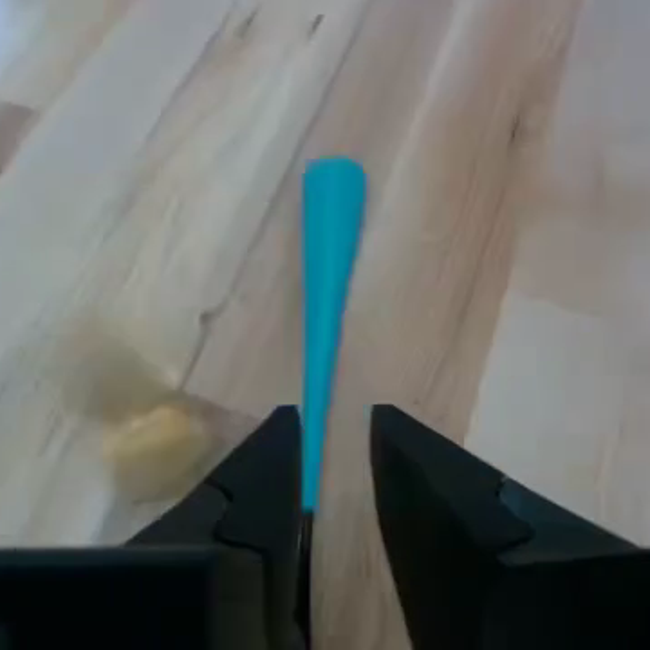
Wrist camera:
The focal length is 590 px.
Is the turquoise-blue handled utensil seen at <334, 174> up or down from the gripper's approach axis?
up
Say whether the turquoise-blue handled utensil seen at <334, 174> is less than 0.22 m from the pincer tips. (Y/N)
Y
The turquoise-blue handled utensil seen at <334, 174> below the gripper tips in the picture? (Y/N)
N
